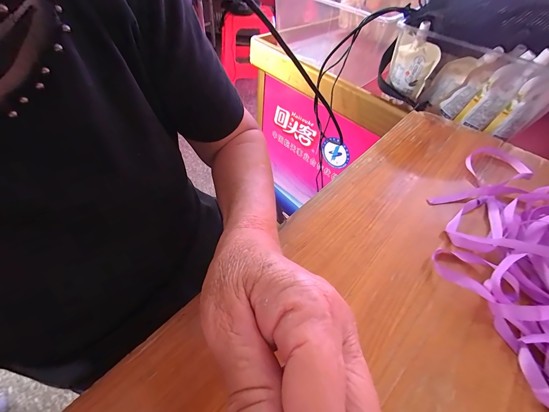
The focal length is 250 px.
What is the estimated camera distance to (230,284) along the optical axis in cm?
11.2

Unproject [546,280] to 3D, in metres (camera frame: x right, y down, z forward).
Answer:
(0.250, 0.069, 0.231)

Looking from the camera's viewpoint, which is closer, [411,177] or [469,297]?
[469,297]

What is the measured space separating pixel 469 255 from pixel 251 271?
0.832 ft

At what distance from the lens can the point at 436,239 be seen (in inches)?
10.84

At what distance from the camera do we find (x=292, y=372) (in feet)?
0.280

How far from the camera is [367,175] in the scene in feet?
1.136

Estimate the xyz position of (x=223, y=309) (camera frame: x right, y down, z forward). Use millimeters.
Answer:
(-21, 44, 107)

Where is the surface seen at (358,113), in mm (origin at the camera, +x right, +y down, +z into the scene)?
(192, -210, 572)

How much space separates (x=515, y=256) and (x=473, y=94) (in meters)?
0.354

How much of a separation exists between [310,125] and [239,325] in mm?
675

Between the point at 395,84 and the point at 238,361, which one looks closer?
the point at 238,361

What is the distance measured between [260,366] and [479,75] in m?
0.580

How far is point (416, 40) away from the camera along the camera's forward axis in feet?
1.524

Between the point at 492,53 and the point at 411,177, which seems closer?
the point at 411,177

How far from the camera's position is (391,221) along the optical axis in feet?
0.949

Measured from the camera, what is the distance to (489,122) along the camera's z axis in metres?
0.466

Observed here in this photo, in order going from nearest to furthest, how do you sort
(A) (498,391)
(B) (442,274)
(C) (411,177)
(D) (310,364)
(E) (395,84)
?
(D) (310,364)
(A) (498,391)
(B) (442,274)
(C) (411,177)
(E) (395,84)

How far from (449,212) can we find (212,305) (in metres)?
0.306

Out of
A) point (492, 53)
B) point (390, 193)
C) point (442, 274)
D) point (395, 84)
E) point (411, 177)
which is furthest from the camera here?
point (395, 84)

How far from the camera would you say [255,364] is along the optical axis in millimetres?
96

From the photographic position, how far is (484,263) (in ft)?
0.805

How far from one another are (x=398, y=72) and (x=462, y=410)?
1.801 feet
